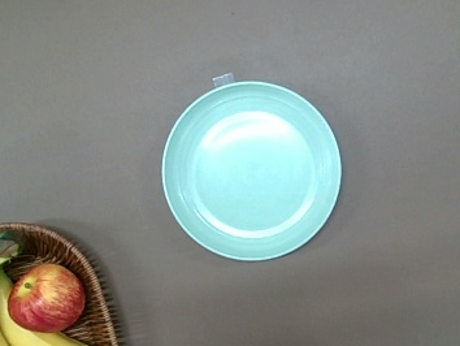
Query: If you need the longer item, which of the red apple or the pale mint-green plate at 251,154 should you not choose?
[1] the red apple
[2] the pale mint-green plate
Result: [1] the red apple
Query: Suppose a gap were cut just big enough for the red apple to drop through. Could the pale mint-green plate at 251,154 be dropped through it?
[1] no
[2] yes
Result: [1] no
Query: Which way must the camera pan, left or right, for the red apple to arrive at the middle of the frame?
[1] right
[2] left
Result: [2] left
